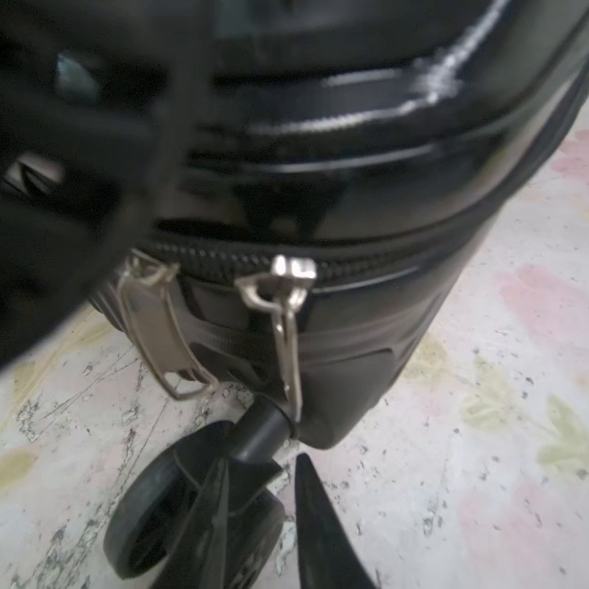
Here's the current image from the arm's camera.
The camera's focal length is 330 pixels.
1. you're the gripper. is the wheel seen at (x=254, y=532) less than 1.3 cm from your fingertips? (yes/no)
no
